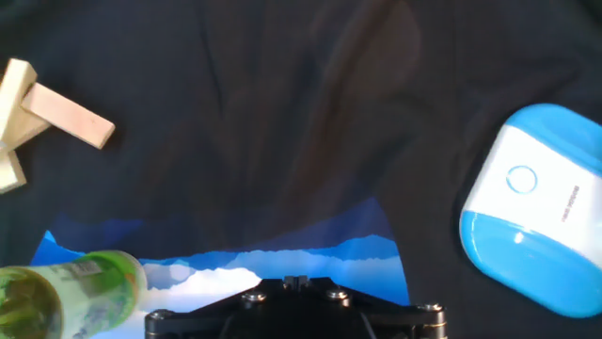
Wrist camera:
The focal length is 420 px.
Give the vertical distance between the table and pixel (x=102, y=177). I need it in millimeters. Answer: 0 mm
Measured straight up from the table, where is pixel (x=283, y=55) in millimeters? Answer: 0 mm
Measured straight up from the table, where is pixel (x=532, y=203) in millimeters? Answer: 26 mm
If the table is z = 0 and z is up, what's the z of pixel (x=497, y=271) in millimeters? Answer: 15 mm
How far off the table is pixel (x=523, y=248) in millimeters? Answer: 23 mm
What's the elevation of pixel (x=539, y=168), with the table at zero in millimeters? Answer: 25 mm
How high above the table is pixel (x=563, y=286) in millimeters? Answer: 21 mm
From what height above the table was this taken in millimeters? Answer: 409 mm
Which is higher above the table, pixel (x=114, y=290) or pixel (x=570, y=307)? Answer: Pixel (x=114, y=290)
